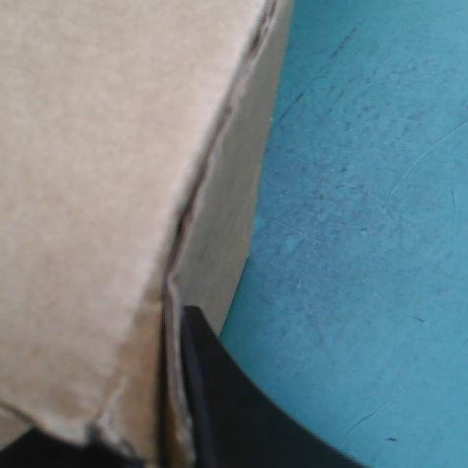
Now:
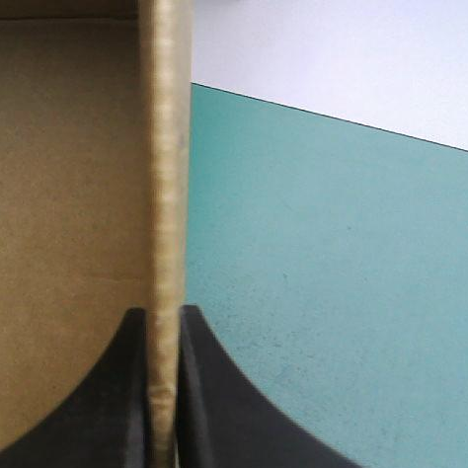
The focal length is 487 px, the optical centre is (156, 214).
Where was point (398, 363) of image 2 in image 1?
out of view
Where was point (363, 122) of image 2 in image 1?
out of view
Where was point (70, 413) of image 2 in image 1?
on the gripper
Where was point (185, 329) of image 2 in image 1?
on the gripper
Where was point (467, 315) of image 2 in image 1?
out of view
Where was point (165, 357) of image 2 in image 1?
moved
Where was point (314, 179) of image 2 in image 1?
out of view
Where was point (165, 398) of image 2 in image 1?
moved
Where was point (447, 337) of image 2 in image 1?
out of view
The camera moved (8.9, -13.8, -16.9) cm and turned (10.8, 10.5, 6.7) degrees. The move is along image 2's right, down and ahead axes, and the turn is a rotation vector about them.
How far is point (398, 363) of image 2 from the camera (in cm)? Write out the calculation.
In image 1: out of view, so can't triangulate
Estimated depth ≈ 44.1 cm
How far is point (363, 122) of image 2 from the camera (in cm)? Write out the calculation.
In image 1: out of view, so can't triangulate
Estimated depth ≈ 58.9 cm
